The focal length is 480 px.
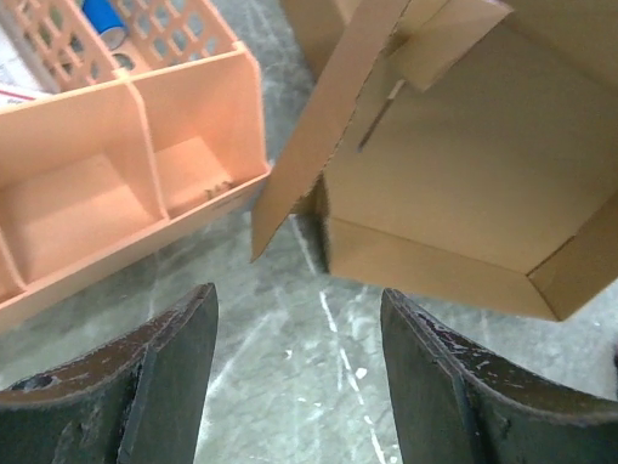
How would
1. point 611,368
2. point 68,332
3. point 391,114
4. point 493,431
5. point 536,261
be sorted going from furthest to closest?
point 611,368 > point 536,261 > point 391,114 > point 68,332 > point 493,431

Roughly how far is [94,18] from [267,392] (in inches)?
10.51

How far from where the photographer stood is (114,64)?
23.1cm

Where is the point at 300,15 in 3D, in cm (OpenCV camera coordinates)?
(-0.8, -20.5, 45.1)

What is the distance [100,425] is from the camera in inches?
2.69

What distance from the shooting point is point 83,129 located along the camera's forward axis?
0.241 m

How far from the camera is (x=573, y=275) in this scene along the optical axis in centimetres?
42.4

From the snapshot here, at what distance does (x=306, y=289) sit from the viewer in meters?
0.341

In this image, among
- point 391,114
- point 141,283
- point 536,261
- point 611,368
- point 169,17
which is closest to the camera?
point 141,283

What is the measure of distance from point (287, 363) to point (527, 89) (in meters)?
0.253

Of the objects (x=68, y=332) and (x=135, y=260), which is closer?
(x=68, y=332)

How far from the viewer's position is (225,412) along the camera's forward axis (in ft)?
0.898

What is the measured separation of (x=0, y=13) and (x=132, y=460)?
1.007 feet

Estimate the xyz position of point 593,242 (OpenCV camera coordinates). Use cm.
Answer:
(24.7, 0.9, 41.2)

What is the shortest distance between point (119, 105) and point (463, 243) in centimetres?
31.2

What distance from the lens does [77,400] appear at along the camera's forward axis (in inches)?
2.43

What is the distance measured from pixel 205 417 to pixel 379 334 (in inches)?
5.77

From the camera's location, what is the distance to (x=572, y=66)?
32.4 cm

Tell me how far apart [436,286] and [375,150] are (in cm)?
12.4

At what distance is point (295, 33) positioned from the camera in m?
0.459

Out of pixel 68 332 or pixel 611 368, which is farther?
pixel 611 368

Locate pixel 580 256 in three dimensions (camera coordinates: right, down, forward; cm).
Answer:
(24.1, 2.2, 42.0)

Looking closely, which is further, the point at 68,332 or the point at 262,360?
the point at 262,360
